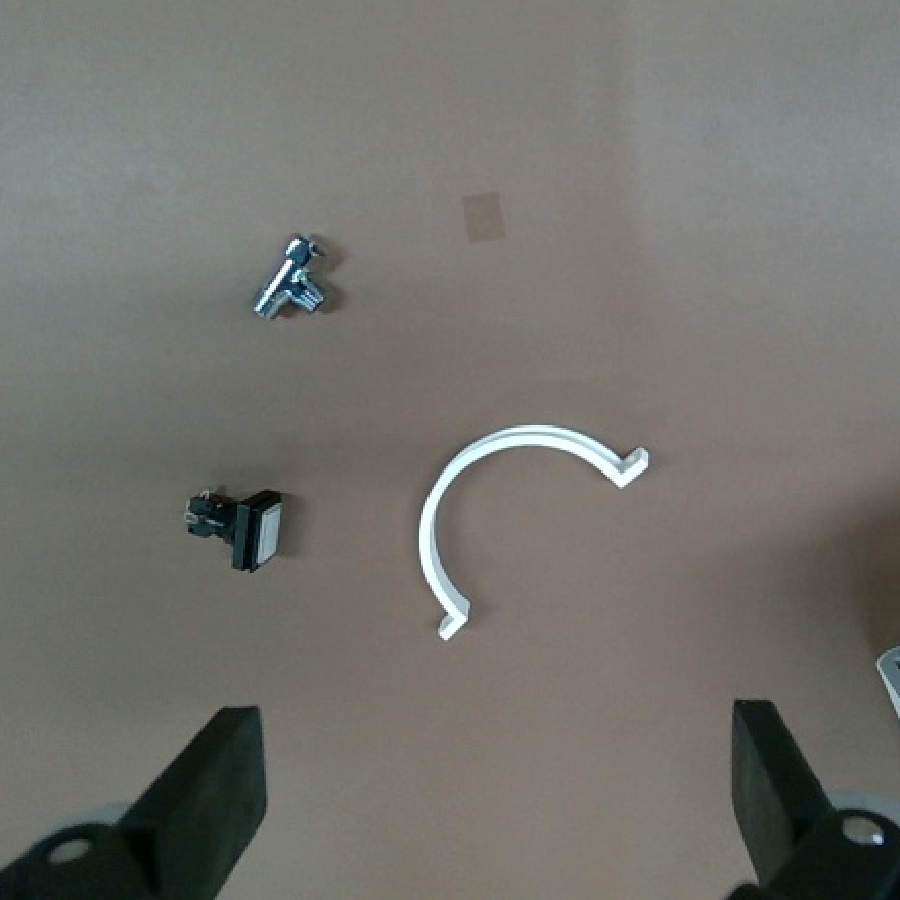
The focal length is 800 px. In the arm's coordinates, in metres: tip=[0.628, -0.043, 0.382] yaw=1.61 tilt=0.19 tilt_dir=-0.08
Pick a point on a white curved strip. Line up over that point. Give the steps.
White curved strip: pixel (451, 485)
Where the gripper would land: (548, 352)
Gap right in the picture ≈ -0.071 m
Gap up in the picture ≈ -0.094 m
Picture right, in the arm's axes = (cos(yaw), sin(yaw)) = (cos(1.61), sin(1.61)) = (-0.039, 0.999)
Picture up, in the arm's axes = (-sin(yaw), cos(yaw)) = (-0.999, -0.039)
Move = gap right · picture right + gap up · picture up = -0.071 · (-0.039, 0.999) + (-0.094) · (-0.999, -0.039) = (0.097, -0.067) m
New position = tip + move = (0.628, -0.043) + (0.097, -0.067) = (0.725, -0.110) m
Length of the move = √(0.097² + (-0.067)²) = 0.118 m
Lined up before the move (within 0.02 m)? 0.118 ≥ 0.02, so no
